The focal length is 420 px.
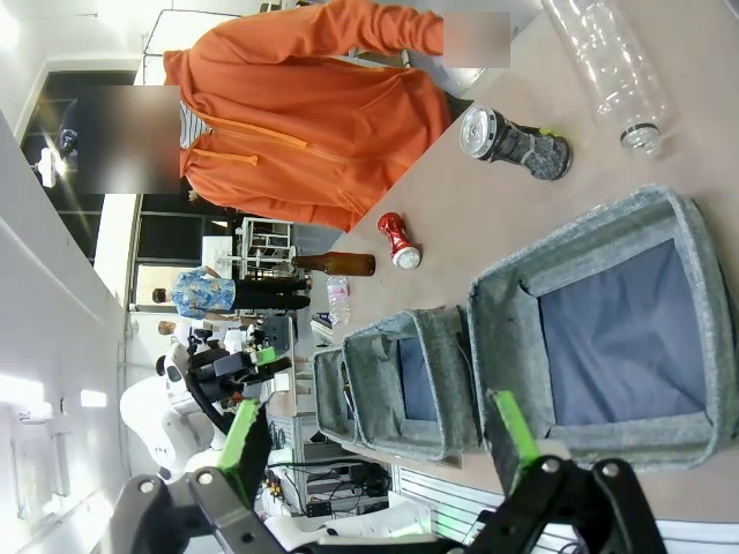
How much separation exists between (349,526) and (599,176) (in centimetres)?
93.2

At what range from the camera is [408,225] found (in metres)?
0.819

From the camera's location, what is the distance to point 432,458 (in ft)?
1.836

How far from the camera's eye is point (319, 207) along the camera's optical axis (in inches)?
41.68

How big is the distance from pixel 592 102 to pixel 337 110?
1.861ft

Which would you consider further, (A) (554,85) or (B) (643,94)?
(A) (554,85)

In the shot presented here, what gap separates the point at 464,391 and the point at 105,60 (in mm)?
6001

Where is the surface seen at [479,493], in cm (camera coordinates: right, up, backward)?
(22.7, -42.8, -76.7)

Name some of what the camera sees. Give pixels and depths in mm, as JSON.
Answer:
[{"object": "red can", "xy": [400, 241], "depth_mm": 778}, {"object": "black-blue can", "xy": [513, 140], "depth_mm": 407}, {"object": "basket", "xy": [576, 248], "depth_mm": 392}]

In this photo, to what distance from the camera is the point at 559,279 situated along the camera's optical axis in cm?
44.6

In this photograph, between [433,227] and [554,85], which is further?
[433,227]

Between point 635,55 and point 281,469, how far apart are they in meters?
2.525

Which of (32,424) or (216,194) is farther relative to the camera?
(32,424)

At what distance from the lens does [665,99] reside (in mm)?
308

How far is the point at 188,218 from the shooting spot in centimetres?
588.2

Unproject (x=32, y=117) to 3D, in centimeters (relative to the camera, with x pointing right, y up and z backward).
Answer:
(-432.3, 216.9, -375.6)

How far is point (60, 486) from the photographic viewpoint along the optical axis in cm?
228.4

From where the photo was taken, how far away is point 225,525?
80mm
